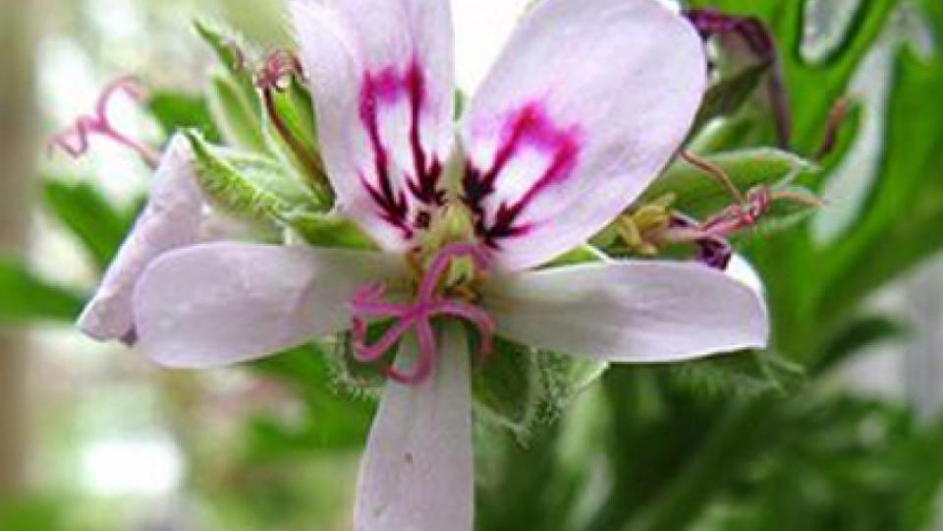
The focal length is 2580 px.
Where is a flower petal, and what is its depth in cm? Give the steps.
Position in the image: (630, 311)
Opposite edges: (488, 305), (765, 317)
Span in pixels = sqrt((765 - 488)^2 + (317 - 305)^2) = 277 px
Actual span ≈ 1.4 cm
Depth = focal length * actual span / span in pixels = 2580 * 1.4 / 277 = 13.0 cm
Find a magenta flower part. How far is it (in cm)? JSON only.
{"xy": [418, 317], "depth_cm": 13.1}
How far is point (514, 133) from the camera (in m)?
0.129
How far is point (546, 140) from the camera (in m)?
0.128
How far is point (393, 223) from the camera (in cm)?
13.4
